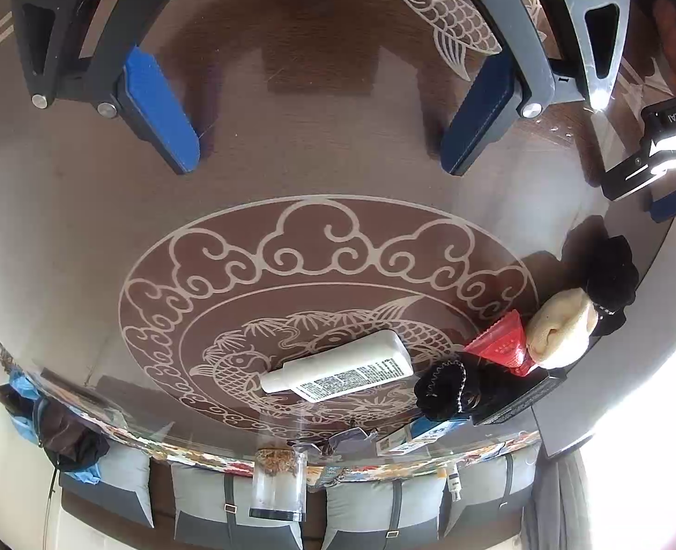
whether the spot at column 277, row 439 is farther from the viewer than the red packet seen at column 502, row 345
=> yes
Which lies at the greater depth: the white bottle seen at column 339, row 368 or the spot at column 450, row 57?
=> white bottle seen at column 339, row 368
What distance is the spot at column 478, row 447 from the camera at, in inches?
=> 19.6
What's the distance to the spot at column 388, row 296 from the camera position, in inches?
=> 6.5
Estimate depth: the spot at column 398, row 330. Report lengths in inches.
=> 7.3
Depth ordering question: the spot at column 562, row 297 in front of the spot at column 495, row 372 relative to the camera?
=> yes
